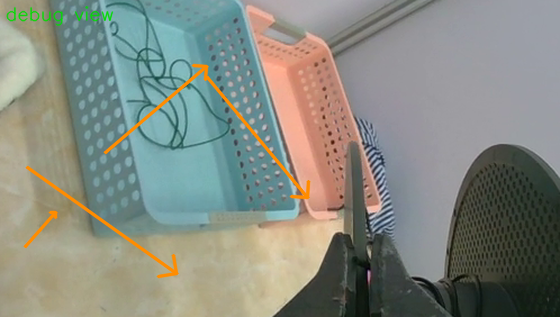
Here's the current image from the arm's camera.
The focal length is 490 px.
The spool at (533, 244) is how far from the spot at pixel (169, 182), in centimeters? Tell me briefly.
Estimated: 43.8 centimetres.
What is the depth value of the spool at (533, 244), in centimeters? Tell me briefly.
Maybe 15.6 centimetres.
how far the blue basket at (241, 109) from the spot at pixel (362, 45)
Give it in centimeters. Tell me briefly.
~42.0 centimetres
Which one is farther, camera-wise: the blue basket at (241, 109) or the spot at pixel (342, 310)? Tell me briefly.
That's the blue basket at (241, 109).
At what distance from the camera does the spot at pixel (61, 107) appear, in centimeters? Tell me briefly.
I'd estimate 48.6 centimetres.
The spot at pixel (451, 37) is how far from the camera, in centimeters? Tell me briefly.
Looks like 84.4 centimetres.
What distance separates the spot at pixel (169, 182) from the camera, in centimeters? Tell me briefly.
About 54.4 centimetres from the camera.
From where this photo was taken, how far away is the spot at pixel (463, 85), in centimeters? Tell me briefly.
It's about 83.1 centimetres away.
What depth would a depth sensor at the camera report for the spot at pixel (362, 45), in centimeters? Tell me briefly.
95.0 centimetres or so.
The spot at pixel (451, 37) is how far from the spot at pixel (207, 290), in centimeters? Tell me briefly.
It's about 61.2 centimetres.
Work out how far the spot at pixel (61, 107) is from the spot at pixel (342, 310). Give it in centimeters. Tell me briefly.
Somewhere around 45.9 centimetres.
